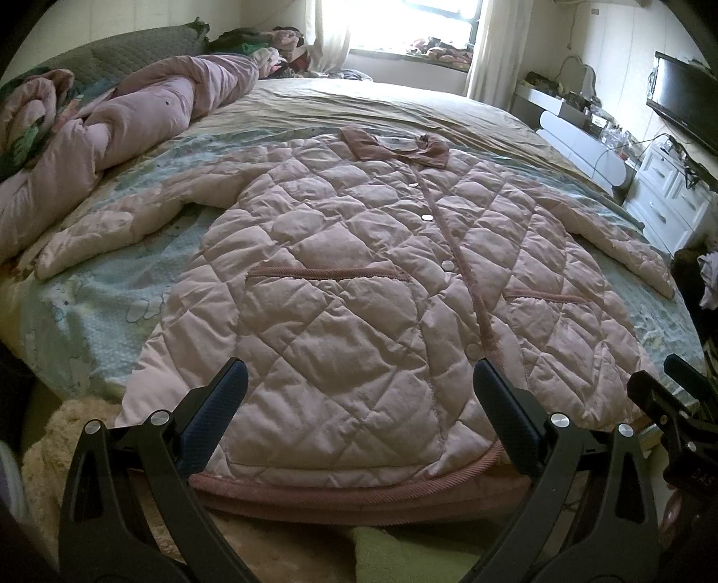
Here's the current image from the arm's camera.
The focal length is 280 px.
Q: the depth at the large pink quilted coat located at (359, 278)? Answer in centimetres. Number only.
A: 23.5
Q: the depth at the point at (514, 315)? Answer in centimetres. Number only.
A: 23.4
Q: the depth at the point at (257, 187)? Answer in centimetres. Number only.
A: 36.0
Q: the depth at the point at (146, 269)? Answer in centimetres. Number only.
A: 27.5
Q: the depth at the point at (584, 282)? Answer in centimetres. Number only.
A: 27.6
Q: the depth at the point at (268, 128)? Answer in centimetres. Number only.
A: 64.4
